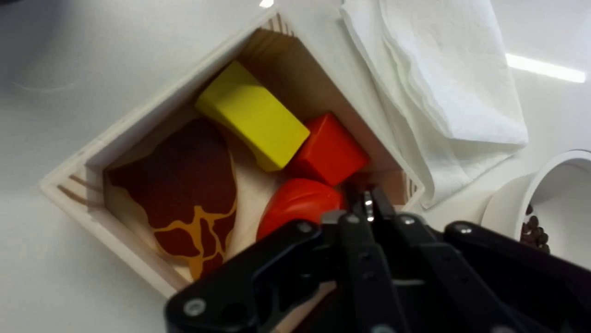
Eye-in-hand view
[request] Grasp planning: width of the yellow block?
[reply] 31 millimeters
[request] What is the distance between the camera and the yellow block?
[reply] 185 millimeters
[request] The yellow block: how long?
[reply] 60 millimeters
